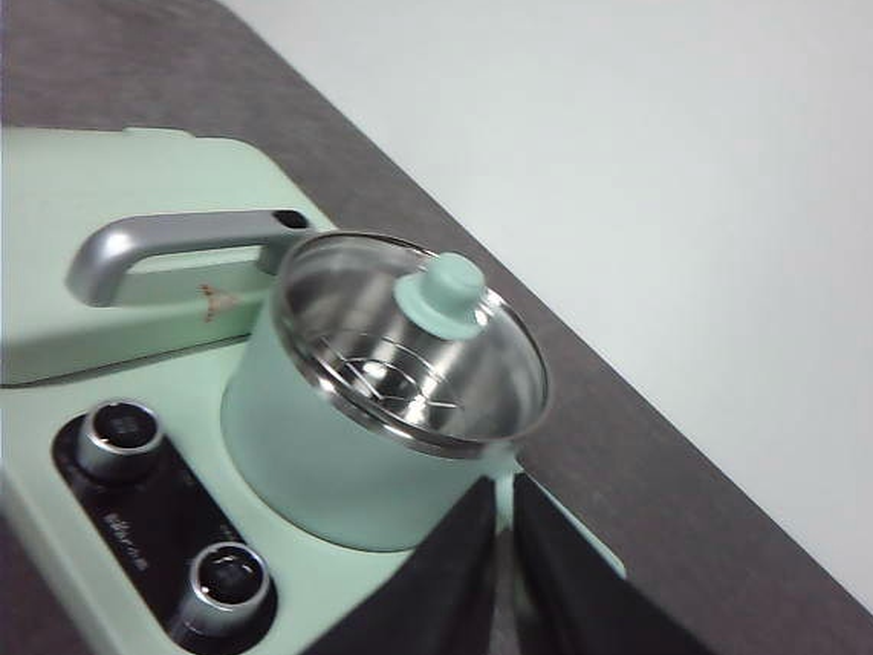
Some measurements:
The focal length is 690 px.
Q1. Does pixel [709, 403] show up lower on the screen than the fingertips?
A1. No.

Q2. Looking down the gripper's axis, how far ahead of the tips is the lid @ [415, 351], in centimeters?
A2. The approach depth from the fingertips to the lid @ [415, 351] is about 28.6 centimetres.

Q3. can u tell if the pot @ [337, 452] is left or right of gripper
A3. The pot @ [337, 452] lies to the gripper's left.

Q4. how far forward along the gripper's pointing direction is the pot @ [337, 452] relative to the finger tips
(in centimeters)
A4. The forward offset of the pot @ [337, 452] from the gripper's fingertips along the gripper's pointing direction is 17.5 centimetres.

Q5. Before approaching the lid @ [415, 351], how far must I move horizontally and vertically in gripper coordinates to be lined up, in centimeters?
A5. Aligning the claw with the lid @ [415, 351] in gripper coordinates takes 5.4 centimetres to the left and 9.1 centimetres down.

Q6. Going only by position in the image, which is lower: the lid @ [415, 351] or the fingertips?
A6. The fingertips are lower in the image.

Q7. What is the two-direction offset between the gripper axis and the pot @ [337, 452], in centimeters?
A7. The sideways and vertical offset from the gripper's axis to the pot @ [337, 452] is 7.7 centimetres to the left and 9.6 centimetres down.

